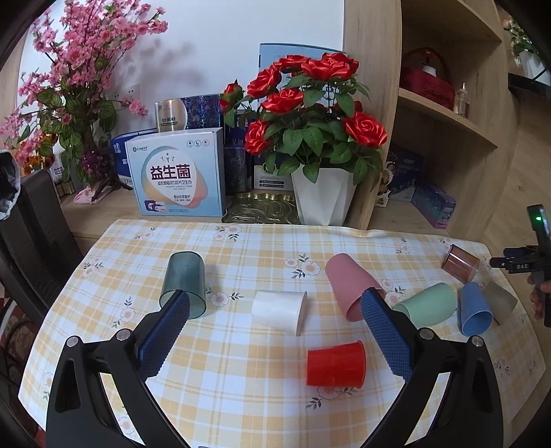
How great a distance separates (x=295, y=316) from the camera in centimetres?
24.2

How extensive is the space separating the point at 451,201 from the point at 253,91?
0.682 meters

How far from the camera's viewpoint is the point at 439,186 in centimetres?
61.1

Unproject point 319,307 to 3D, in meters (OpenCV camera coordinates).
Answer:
(0.073, 0.125, 0.317)

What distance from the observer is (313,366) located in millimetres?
197

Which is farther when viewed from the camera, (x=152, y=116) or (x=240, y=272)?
(x=152, y=116)

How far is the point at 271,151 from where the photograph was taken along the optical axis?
38.6cm

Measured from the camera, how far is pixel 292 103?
0.272 m

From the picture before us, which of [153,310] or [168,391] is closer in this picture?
[168,391]

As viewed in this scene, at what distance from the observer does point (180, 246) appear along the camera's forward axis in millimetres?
418

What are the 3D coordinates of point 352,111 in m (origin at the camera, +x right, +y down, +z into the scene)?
(0.118, -0.177, 0.268)

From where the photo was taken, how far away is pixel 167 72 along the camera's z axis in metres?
0.546

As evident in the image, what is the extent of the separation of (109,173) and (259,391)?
901 mm

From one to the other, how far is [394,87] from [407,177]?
0.480 meters

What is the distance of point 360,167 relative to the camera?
1.108 ft

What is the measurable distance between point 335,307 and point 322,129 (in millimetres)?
285

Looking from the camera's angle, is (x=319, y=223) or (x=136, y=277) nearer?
(x=136, y=277)
